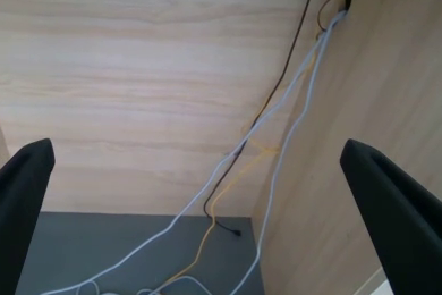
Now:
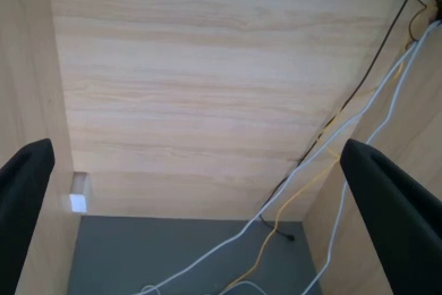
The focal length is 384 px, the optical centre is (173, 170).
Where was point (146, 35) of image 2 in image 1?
[59, 29]
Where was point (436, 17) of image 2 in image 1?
[344, 7]
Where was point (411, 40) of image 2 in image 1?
[321, 30]
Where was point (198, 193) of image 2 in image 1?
[141, 188]
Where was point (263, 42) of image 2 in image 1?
[177, 34]
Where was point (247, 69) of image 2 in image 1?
[166, 62]
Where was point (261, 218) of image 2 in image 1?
[205, 213]
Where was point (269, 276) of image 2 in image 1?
[210, 271]
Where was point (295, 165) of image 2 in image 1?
[233, 159]
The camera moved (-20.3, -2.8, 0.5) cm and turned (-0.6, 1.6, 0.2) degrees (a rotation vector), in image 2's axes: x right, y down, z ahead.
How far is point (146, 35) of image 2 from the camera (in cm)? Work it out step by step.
Match in image 1: (59, 29)
Lens distortion: small
With the camera's turn undone = (59, 29) rotated by (0.6, -1.6, -0.2) degrees = (46, 24)
Shift in x = 46 - 146 = -100 px
Pixels from centre = 46 - 173 = -127 px
Depth = (focal length * move right - pixels from centre * move ahead) / shift = (384 * (-20.3) - (-127) * 0.5) / (-100) = (-7795.2 - (-63.5)) / (-100) = -7731.7 / (-100) = 77.3 cm
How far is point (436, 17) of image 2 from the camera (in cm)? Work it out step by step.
Match in image 1: (344, 7)
Lens distortion: small
With the camera's turn undone = (344, 7) rotated by (0.6, -1.6, -0.2) degrees = (331, 4)
Shift in x = 331 - 436 = -105 px
Pixels from centre = 331 - 173 = 158 px
Depth = (focal length * move right - pixels from centre * move ahead) / shift = (384 * (-20.3) - 158 * 0.5) / (-105) = (-7795.2 - 79) / (-105) = -7874.2 / (-105) = 75.0 cm
